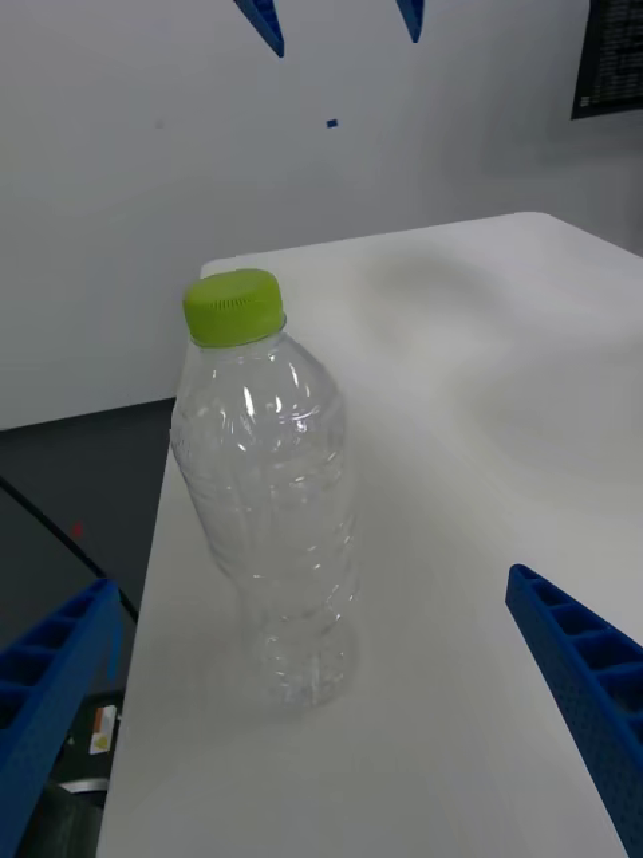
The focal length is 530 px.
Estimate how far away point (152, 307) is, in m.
1.792
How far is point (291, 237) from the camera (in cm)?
173.7
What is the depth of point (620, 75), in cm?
130.6
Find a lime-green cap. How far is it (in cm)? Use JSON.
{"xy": [247, 304], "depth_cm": 15.7}
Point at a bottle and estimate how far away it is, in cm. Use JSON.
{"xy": [260, 443], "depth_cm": 16.7}
